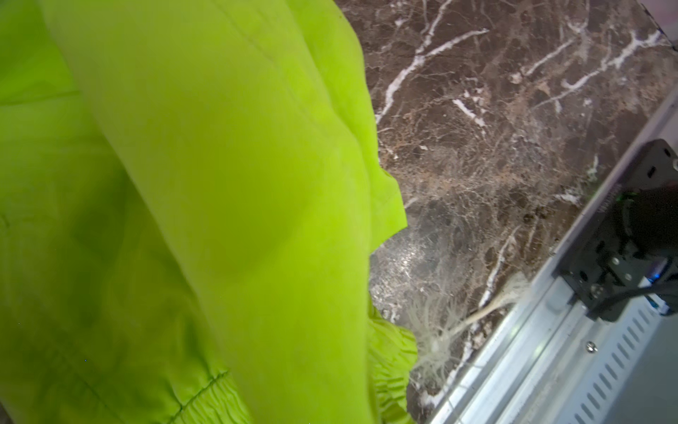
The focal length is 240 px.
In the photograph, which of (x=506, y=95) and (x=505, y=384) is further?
(x=506, y=95)

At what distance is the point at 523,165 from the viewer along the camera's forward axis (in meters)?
0.243

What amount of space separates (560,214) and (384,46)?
0.240 meters

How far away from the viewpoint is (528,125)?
0.818ft

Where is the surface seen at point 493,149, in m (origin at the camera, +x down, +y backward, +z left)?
(-0.057, -0.239, -0.162)

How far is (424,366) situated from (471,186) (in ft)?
0.521

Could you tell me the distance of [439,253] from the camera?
216 mm

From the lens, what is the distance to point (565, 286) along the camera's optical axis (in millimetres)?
236

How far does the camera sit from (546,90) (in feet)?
0.849

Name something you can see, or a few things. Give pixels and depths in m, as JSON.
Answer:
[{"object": "frayed white drawstring", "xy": [433, 330], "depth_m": 0.207}]

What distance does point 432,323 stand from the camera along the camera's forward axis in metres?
0.207

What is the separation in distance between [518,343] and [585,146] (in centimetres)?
21.3

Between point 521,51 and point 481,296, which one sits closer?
point 481,296

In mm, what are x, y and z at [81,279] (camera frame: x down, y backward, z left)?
(35, -130, 139)

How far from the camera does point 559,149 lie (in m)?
0.253

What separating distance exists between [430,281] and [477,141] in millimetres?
139

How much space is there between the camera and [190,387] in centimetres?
12.5
